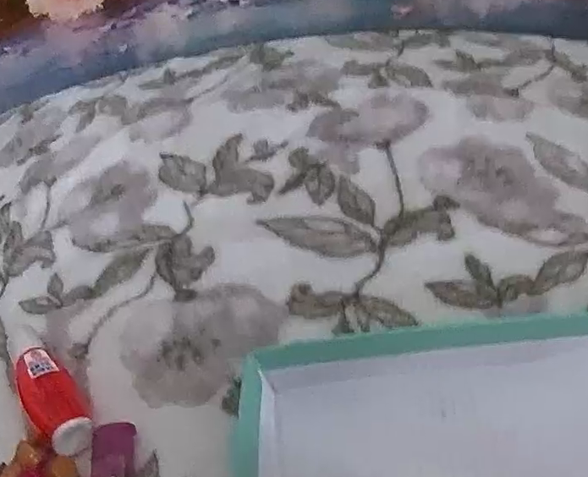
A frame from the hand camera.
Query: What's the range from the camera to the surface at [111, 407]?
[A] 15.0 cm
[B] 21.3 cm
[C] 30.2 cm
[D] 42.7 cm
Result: B
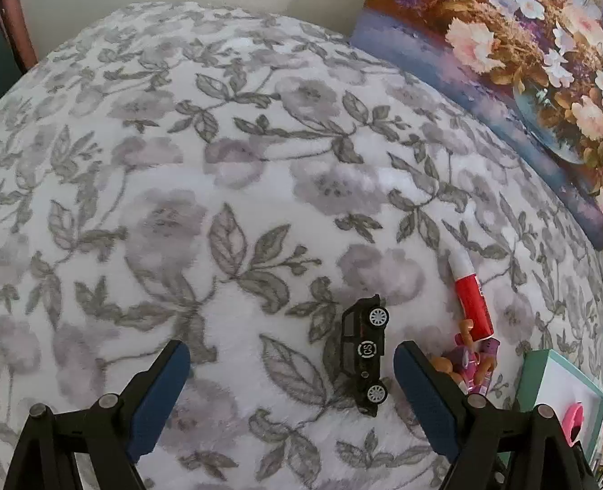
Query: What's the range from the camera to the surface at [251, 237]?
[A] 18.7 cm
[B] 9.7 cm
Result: A
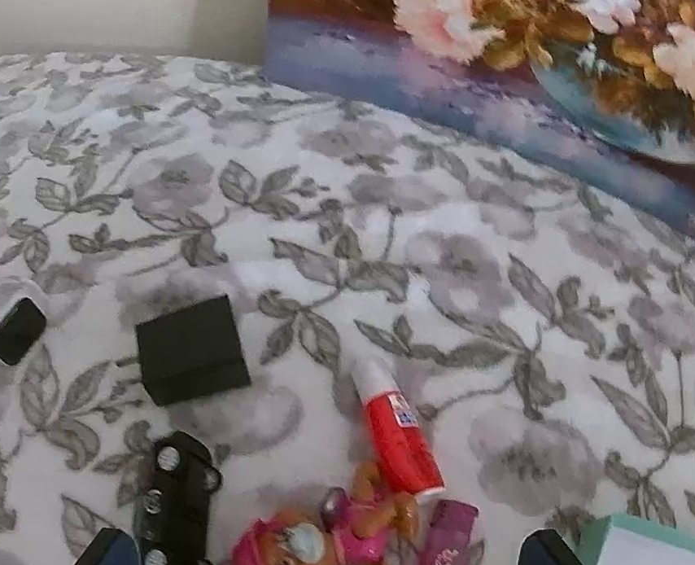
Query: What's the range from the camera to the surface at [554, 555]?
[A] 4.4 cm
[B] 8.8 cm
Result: B
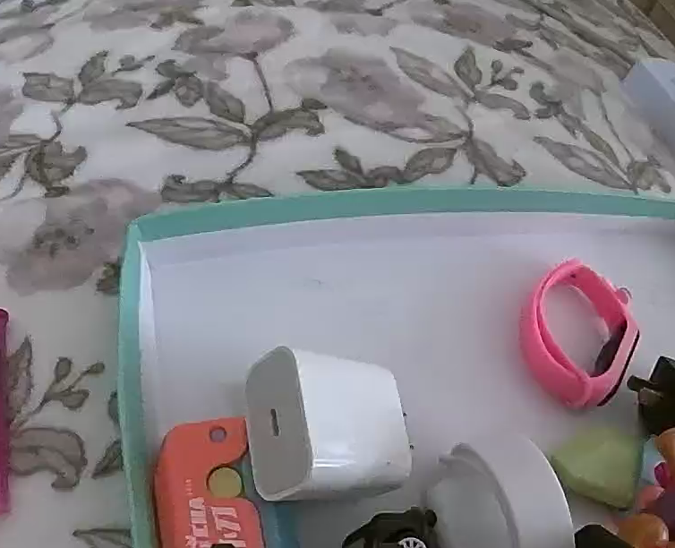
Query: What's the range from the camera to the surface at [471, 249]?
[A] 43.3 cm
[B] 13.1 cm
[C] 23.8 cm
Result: C
